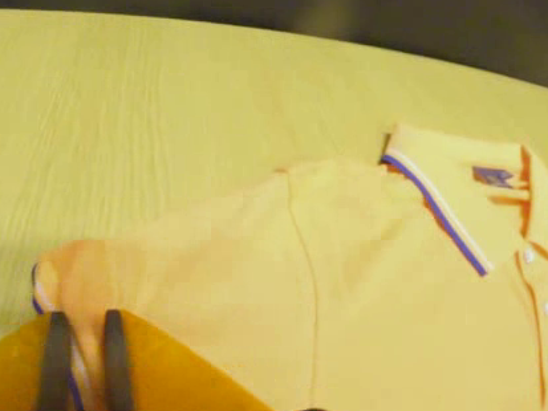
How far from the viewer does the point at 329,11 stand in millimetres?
360

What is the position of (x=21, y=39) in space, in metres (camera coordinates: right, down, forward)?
(-0.189, -0.148, 0.262)

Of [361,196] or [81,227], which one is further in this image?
[361,196]

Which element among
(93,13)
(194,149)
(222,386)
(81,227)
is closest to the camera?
(222,386)

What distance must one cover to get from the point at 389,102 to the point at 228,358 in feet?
0.83

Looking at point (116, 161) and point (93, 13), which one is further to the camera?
point (93, 13)

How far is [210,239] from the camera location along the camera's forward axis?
20.4 cm

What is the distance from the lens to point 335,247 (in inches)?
8.87

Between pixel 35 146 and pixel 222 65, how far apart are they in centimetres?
16.2

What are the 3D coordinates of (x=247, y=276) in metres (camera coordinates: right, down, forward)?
(-0.011, 0.037, 0.198)

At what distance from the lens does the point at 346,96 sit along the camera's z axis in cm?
31.9

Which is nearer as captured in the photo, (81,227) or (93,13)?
(81,227)

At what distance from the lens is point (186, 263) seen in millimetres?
191

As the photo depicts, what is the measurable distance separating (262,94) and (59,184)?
16.0 centimetres

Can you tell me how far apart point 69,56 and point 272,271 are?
221 millimetres

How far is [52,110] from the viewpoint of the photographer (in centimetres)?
22.0

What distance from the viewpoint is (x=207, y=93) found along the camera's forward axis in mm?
272

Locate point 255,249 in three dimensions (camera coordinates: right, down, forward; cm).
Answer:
(-0.8, 2.4, 20.9)

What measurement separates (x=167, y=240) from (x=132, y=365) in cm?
9.7

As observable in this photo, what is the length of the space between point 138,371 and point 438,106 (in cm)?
34.4

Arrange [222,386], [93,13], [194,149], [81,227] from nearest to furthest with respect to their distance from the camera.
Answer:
[222,386] < [81,227] < [194,149] < [93,13]

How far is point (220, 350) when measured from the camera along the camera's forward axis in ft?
0.56

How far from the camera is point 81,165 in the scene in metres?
0.20
